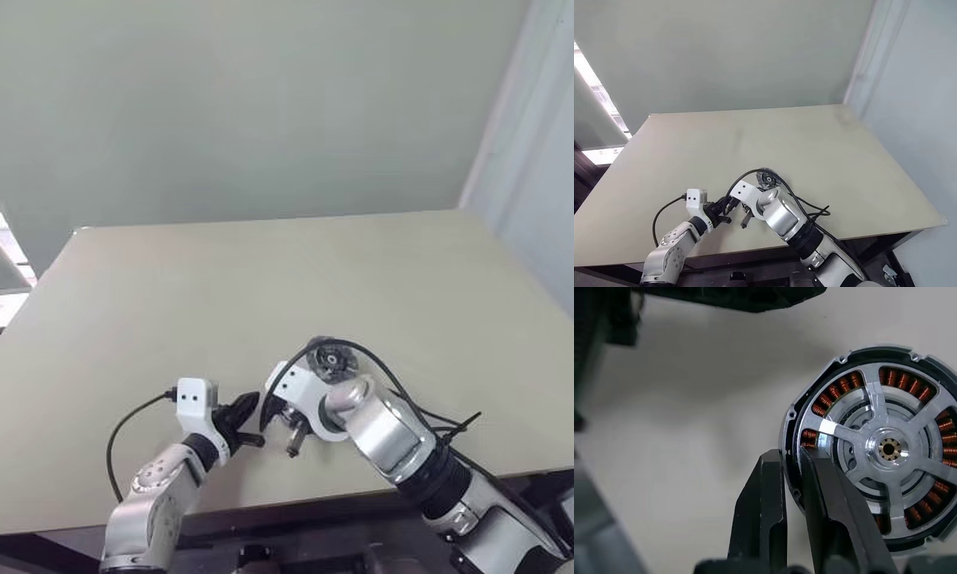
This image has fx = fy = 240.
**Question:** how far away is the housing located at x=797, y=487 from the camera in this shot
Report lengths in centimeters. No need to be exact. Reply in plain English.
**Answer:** The depth of the housing located at x=797, y=487 is 10 cm.

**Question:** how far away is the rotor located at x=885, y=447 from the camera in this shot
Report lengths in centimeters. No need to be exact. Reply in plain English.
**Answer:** The depth of the rotor located at x=885, y=447 is 10 cm.

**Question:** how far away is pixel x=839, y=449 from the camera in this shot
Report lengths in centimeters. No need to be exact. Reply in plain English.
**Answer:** The depth of pixel x=839, y=449 is 10 cm.

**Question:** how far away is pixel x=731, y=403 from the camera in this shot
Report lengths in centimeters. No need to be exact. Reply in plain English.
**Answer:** The depth of pixel x=731, y=403 is 15 cm.

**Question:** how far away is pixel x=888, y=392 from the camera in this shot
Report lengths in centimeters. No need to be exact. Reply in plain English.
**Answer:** The depth of pixel x=888, y=392 is 10 cm.

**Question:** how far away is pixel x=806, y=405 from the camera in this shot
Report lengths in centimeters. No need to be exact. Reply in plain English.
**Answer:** The depth of pixel x=806, y=405 is 10 cm.

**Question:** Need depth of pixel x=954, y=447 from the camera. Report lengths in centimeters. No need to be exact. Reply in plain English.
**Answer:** Along the camera's viewing axis, pixel x=954, y=447 is 10 cm out.

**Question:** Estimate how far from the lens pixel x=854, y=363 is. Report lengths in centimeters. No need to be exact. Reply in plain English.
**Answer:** The scene depth at pixel x=854, y=363 is 10 cm.

